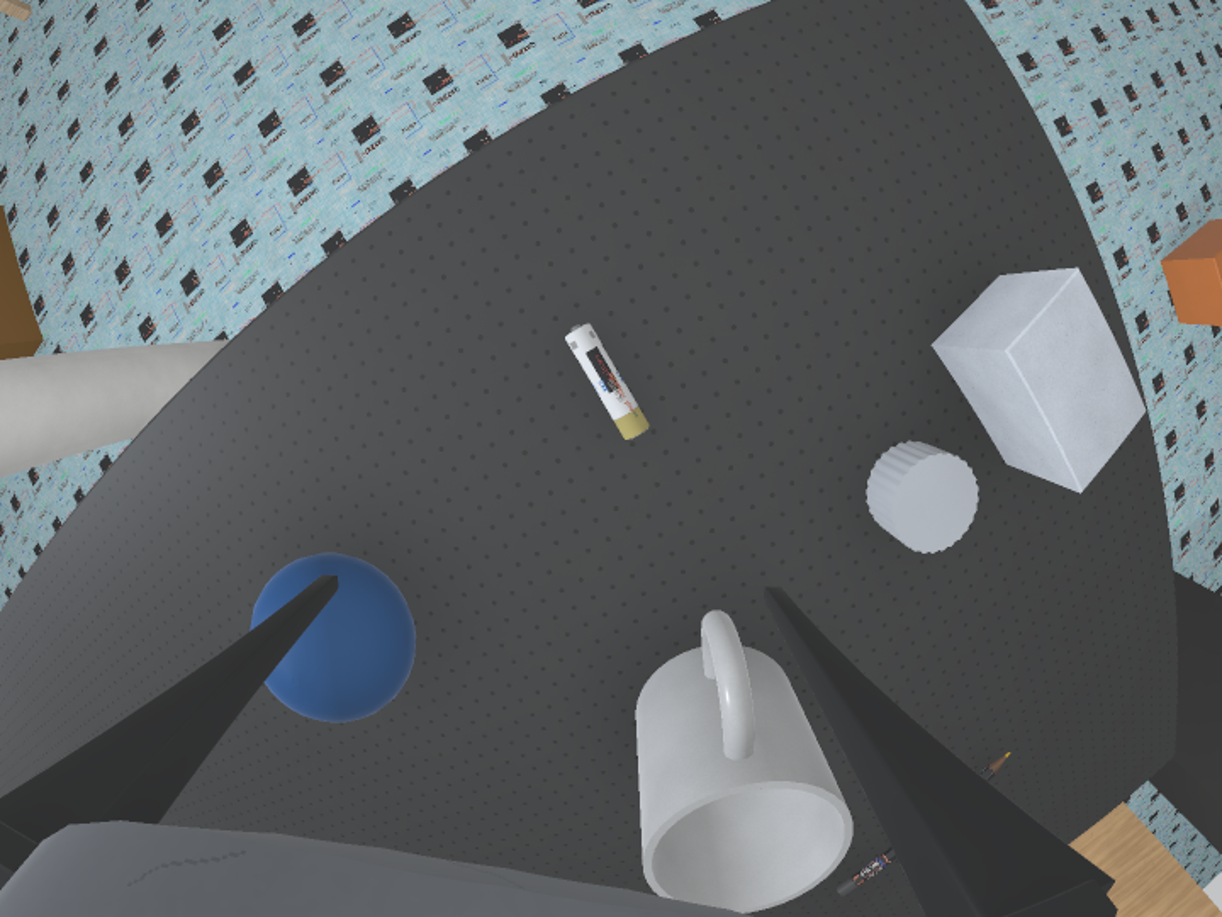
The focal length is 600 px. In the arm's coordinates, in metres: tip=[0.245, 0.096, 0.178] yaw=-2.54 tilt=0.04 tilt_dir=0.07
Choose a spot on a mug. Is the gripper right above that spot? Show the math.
Mug: pixel (696, 770)
Where the gripper would land: (575, 483)
Gap right in the image ≈ 0.043 m
Gap up in the image ≈ -0.075 m
Image right, in the arm's axes = (cos(yaw), sin(yaw)) = (cos(-2.54), sin(-2.54)) = (-0.824, -0.566)
Image up, in the arm's axes = (-sin(yaw), cos(yaw)) = (0.566, -0.824)
Move = gap right × image right + gap up × image up = 0.043 × (-0.824, -0.566) + (-0.075) × (0.566, -0.824) = (-0.078, 0.037) m
Goal = tip + move = (0.245, 0.096) + (-0.078, 0.037) = (0.167, 0.133) m
Distance to move = √((-0.078)² + 0.037²) = 0.086 m
Lined up (within 0.02 m)? 0.086 ≥ 0.02, so no
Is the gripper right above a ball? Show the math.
Ball: pixel (341, 641)
Where the gripper would land: (575, 483)
Gap right in the image ≈ -0.075 m
Gap up in the image ≈ -0.043 m
Image right, in the arm's axes = (cos(yaw), sin(yaw)) = (cos(-2.54), sin(-2.54)) = (-0.824, -0.566)
Image up, in the arm's axes = (-sin(yaw), cos(yaw)) = (0.566, -0.824)
Move = gap right × image right + gap up × image up = -0.075 × (-0.824, -0.566) + (-0.043) × (0.566, -0.824) = (0.037, 0.078) m
Goal = tip + move = (0.245, 0.096) + (0.037, 0.078) = (0.282, 0.174) m
Distance to move = √(0.037² + 0.078²) = 0.086 m
Lined up (within 0.02 m)? 0.086 ≥ 0.02, so no
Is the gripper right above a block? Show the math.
Block: pixel (1044, 374)
Where the gripper would land: (575, 483)
Gap right in the image ≈ 0.161 m
Gap up in the image ≈ 0.054 m
Image right, in the arm's axes = (cos(yaw), sin(yaw)) = (cos(-2.54), sin(-2.54)) = (-0.824, -0.566)
Image up, in the arm's axes = (-sin(yaw), cos(yaw)) = (0.566, -0.824)
Move = gap right × image right + gap up × image up = 0.161 × (-0.824, -0.566) + 0.054 × (0.566, -0.824) = (-0.102, -0.136) m
Goal = tip + move = (0.245, 0.096) + (-0.102, -0.136) = (0.143, -0.040) m
Distance to move = √((-0.102)² + (-0.136)²) = 0.170 m
Lined up (within 0.02 m)? 0.170 ≥ 0.02, so no
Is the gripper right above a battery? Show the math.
Battery: pixel (606, 381)
Where the gripper would land: (575, 483)
Gap right in the image ≈ 0.011 m
Gap up in the image ≈ 0.040 m
Image right, in the arm's axes = (cos(yaw), sin(yaw)) = (cos(-2.54), sin(-2.54)) = (-0.824, -0.566)
Image up, in the arm's axes = (-sin(yaw), cos(yaw)) = (0.566, -0.824)
Move = gap right × image right + gap up × image up = 0.011 × (-0.824, -0.566) + 0.040 × (0.566, -0.824) = (0.014, -0.039) m
Goal = tip + move = (0.245, 0.096) + (0.014, -0.039) = (0.259, 0.057) m
Distance to move = √(0.014² + (-0.039)²) = 0.041 m
Lined up (within 0.02 m)? 0.041 ≥ 0.02, so no
